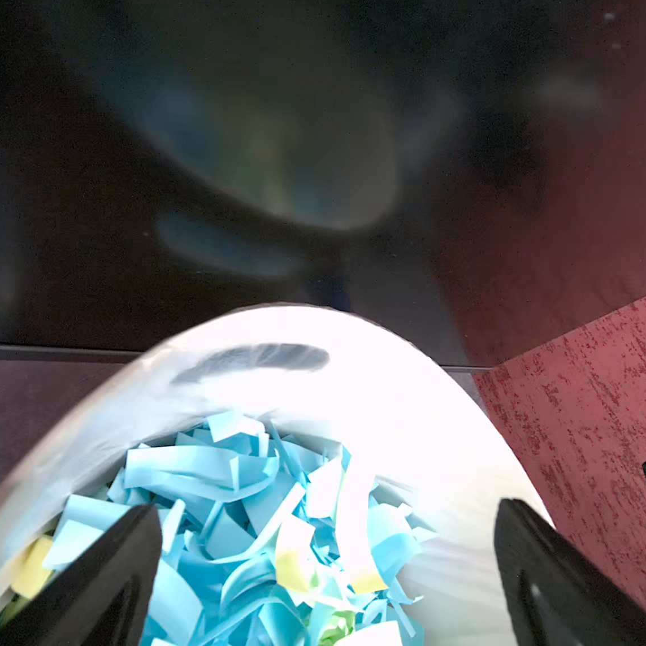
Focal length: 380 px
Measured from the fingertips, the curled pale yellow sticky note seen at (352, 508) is 136 mm away.
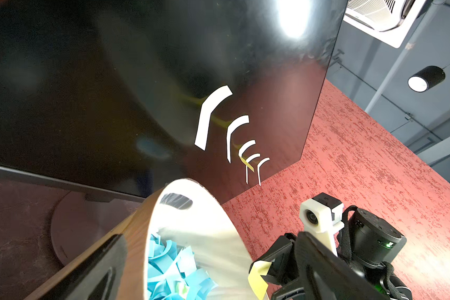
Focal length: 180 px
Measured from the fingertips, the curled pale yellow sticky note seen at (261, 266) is 201 mm away.
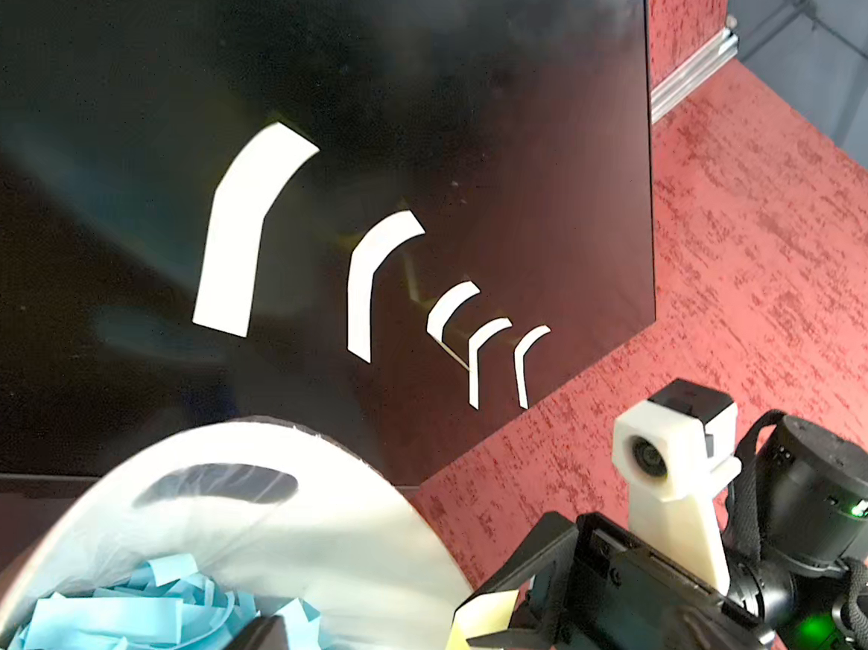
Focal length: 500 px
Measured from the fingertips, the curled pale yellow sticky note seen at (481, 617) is 146 mm away.
